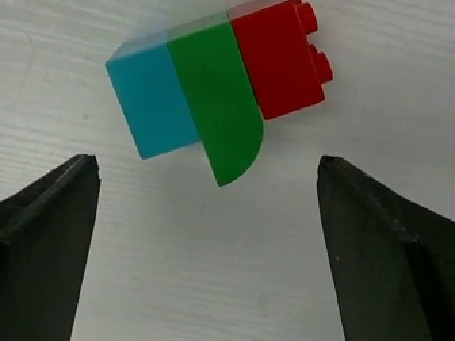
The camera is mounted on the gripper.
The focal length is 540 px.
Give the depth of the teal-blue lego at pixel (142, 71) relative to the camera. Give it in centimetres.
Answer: 15.2 centimeters.
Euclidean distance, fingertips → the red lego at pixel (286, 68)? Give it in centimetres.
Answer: 3.6 centimeters.
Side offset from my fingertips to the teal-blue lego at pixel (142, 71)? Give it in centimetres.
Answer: Left by 1.8 centimeters.
